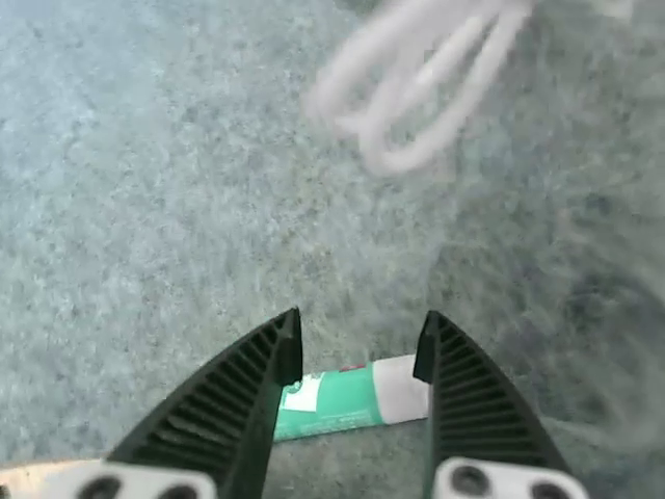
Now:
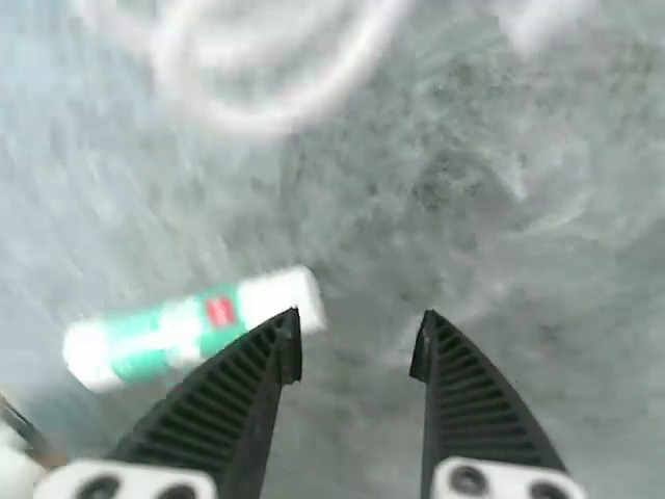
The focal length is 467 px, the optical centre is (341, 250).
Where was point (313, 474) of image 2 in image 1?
out of view
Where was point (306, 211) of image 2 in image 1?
hidden
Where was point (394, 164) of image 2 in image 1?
[539, 282]
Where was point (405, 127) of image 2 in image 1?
[548, 248]
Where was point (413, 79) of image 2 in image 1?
[553, 207]
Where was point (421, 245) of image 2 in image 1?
[574, 364]
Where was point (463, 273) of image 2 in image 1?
[627, 398]
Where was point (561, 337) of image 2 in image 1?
out of view
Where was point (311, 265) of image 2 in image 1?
hidden
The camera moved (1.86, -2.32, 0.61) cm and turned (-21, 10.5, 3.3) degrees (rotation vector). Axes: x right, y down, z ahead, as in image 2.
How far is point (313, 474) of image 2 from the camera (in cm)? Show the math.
Match in image 1: out of view, so can't triangulate
Depth ≈ 16.0 cm
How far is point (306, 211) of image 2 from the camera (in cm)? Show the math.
Match in image 1: hidden, so can't triangulate
Depth ≈ 15.8 cm
